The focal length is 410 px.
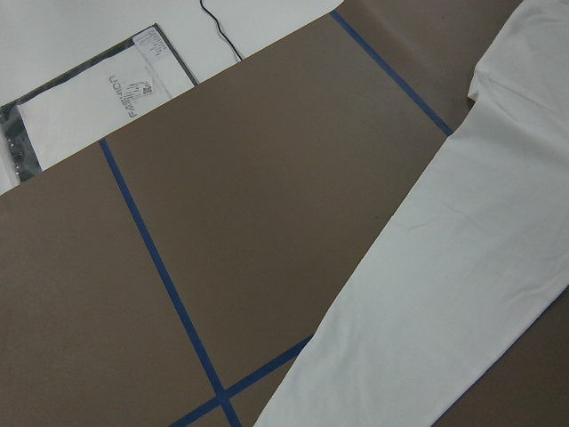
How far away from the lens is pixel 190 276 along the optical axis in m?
0.503

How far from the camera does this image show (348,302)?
1.533 feet

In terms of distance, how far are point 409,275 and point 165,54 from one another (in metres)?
0.617

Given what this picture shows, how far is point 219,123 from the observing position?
58.6 centimetres

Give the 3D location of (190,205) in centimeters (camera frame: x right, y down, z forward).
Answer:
(-12.3, -1.3, 54.1)

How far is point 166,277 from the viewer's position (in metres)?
0.506

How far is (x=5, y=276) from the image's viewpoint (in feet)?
1.757

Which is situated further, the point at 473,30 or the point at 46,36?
the point at 46,36

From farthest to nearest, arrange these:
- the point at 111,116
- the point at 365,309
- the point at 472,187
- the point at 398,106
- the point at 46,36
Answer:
the point at 46,36 > the point at 111,116 > the point at 398,106 > the point at 472,187 > the point at 365,309

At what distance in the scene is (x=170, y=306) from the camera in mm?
492

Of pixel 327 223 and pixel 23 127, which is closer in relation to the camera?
pixel 327 223

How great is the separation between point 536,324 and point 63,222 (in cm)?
58.5

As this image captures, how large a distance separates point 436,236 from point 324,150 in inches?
6.97

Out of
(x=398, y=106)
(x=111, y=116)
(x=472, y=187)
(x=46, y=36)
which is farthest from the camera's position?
(x=46, y=36)

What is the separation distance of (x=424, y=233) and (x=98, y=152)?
460 mm

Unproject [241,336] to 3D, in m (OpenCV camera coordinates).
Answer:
(-0.049, 0.137, 0.468)

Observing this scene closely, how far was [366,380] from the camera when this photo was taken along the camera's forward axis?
434 millimetres

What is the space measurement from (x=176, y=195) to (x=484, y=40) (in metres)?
0.481

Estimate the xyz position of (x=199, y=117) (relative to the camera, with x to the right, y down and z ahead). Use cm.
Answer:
(-12.3, -14.1, 59.5)

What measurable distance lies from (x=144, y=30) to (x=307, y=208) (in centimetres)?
56.4

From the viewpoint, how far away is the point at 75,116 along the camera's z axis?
29.96 inches

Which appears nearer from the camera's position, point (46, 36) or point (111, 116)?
point (111, 116)

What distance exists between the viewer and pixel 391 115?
555 millimetres
